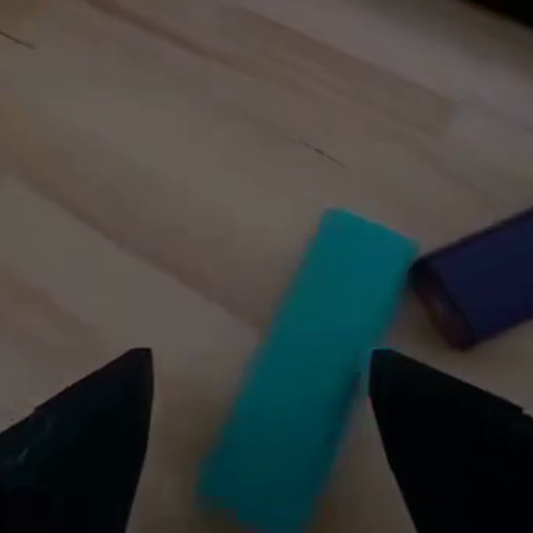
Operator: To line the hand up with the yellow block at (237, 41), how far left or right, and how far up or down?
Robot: I can't answer that: there isn't a yellow block in the photo.
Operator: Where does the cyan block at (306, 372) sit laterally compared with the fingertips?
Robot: Close to 10 mm to the right.
